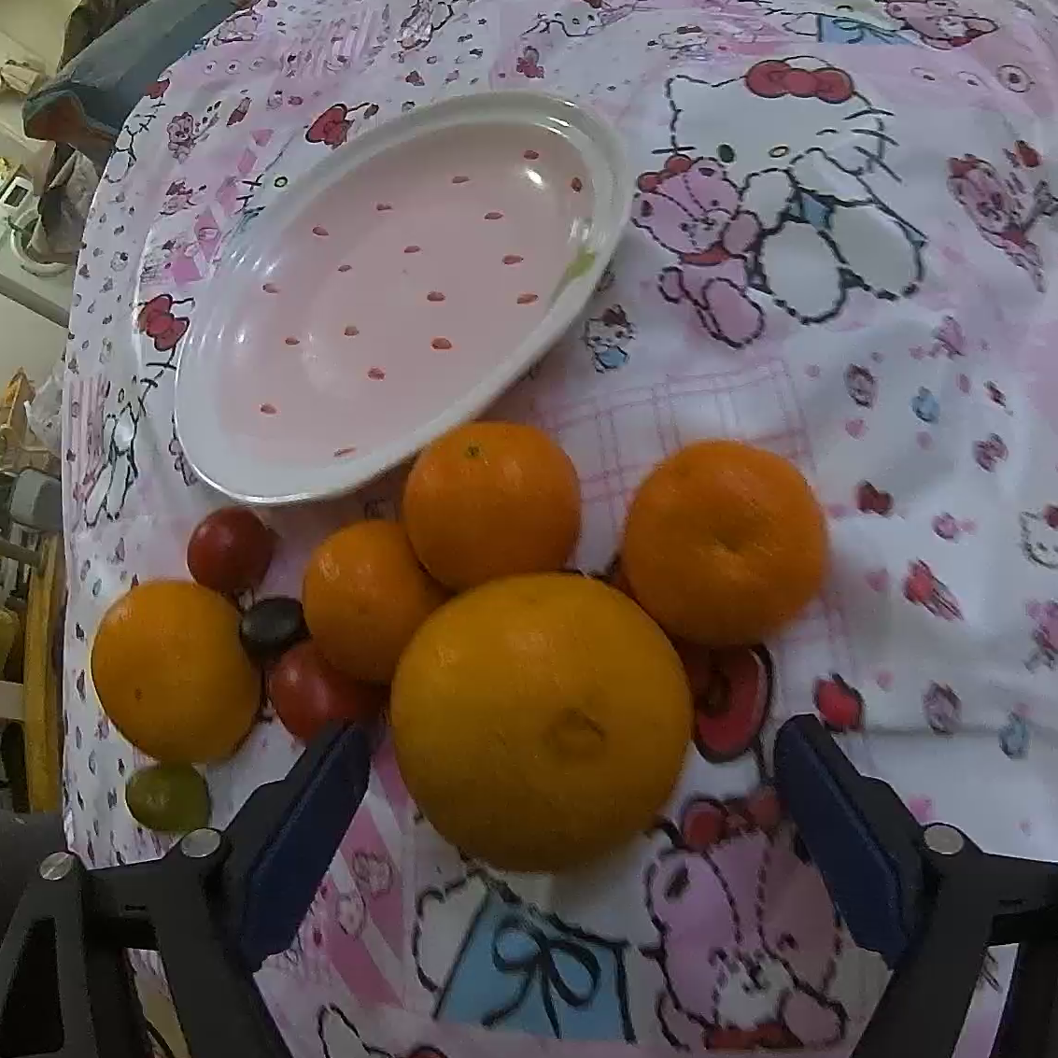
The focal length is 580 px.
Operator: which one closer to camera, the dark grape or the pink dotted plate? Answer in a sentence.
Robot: The dark grape is nearer the lens.
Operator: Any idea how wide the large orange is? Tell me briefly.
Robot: Around 6.0 cm, I'd say.
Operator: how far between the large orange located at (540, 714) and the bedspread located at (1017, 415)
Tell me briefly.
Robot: approx 13.4 cm
